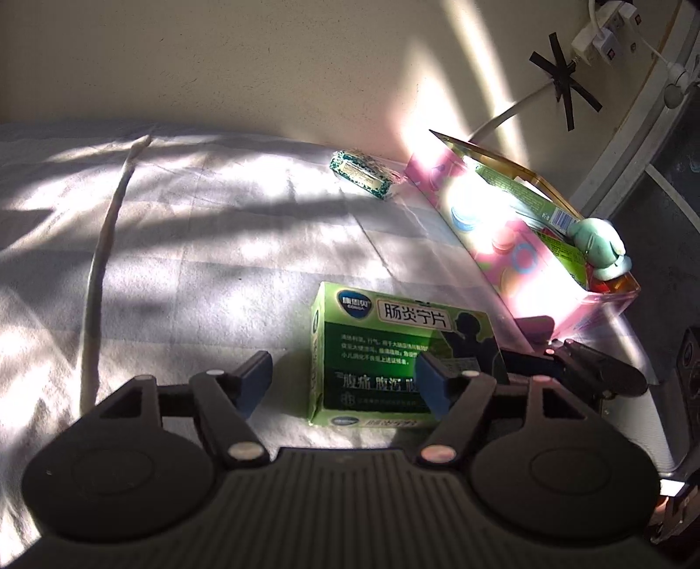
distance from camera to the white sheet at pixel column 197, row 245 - 8.1 in
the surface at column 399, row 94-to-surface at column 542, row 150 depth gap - 4.3 in
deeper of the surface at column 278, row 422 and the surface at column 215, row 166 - the surface at column 215, row 166
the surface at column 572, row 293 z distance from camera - 8.8 in
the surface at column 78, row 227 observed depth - 6.9 in
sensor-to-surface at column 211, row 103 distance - 12.8 in
